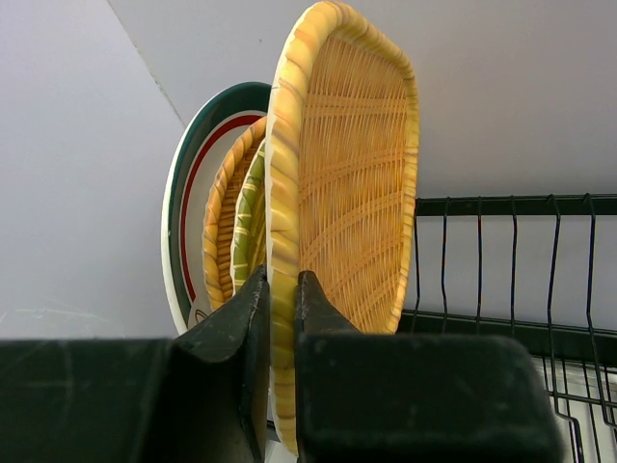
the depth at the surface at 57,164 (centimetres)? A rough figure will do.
26 cm
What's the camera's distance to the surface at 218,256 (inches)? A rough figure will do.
8 in
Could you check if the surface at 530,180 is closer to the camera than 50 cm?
yes
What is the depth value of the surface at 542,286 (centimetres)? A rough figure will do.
34 cm
